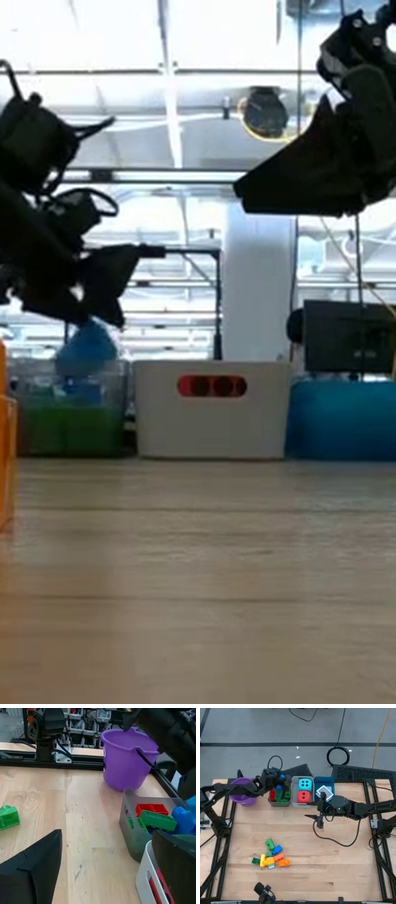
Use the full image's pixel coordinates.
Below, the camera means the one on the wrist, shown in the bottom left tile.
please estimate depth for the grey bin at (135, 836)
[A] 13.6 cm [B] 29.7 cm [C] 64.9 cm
B
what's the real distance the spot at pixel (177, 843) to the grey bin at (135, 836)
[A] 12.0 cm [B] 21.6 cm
B
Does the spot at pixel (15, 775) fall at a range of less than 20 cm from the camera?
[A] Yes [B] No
B
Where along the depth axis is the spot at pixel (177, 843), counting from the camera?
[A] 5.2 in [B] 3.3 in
B
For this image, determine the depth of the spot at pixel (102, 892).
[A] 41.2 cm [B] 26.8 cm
B
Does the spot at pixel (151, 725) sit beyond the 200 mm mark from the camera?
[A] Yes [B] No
A
